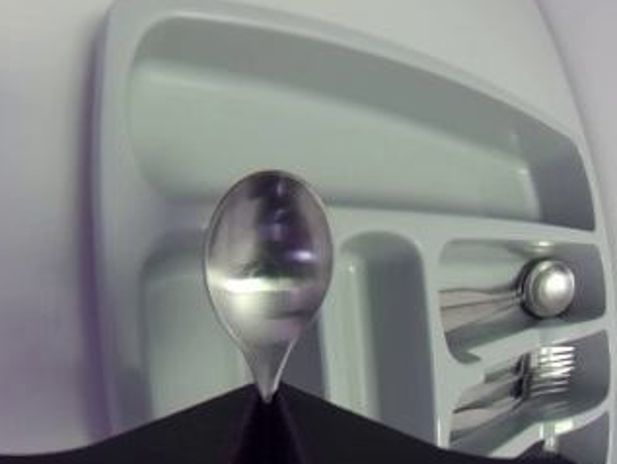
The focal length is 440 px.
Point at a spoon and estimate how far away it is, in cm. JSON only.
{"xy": [269, 258], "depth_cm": 9.2}
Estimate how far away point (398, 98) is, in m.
0.22
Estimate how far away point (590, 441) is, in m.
0.28
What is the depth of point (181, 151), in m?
0.17
